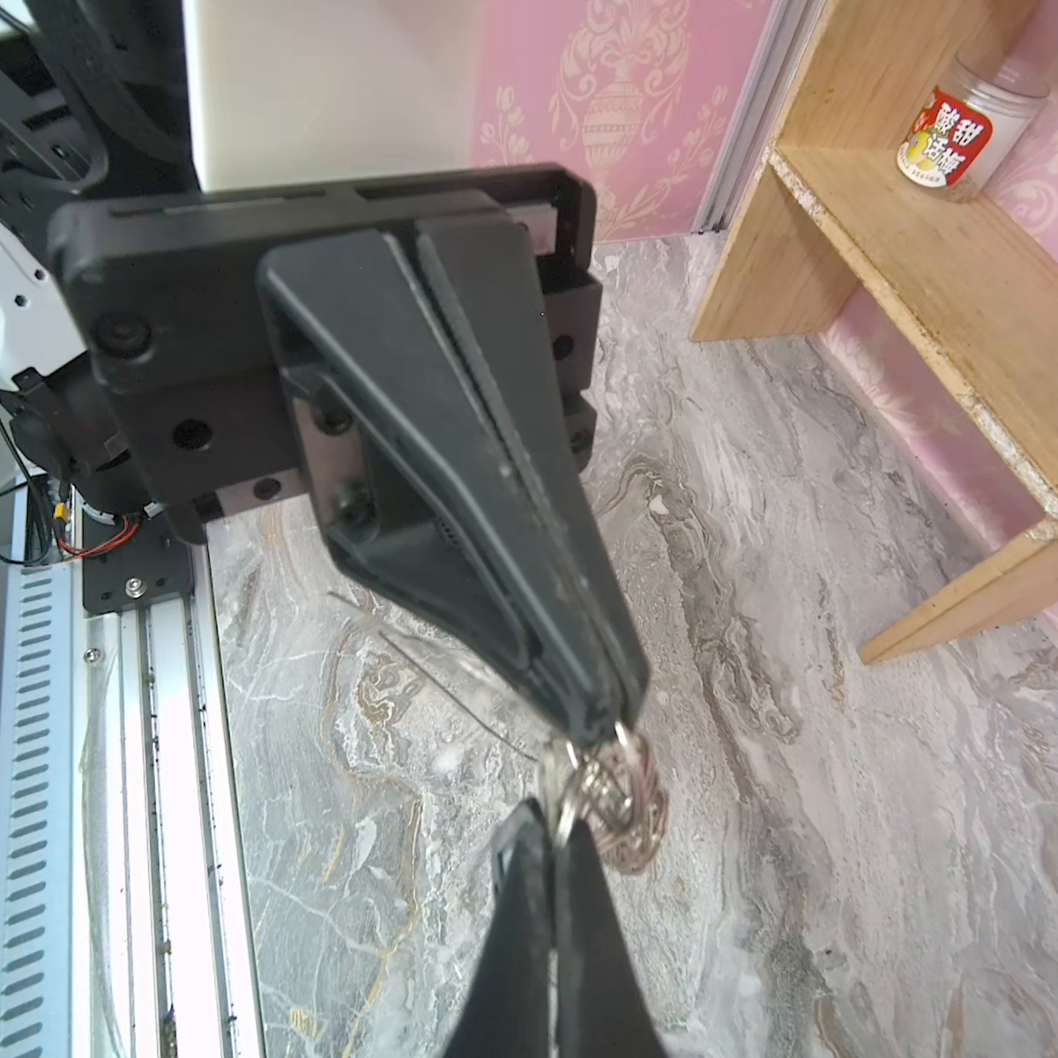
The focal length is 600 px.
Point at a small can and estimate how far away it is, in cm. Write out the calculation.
Position in the image: (990, 93)
Endpoints: (931, 98), (1008, 149)
Size in the image = sqrt((1008 - 931)^2 + (149 - 98)^2) = 92 px
Real size: about 7.8 cm
Distance = focal length * real size / size in the image = 600 * 7.8 / 92 = 50.9 cm
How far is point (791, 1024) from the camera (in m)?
0.376
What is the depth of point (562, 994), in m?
0.061
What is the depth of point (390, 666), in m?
0.453
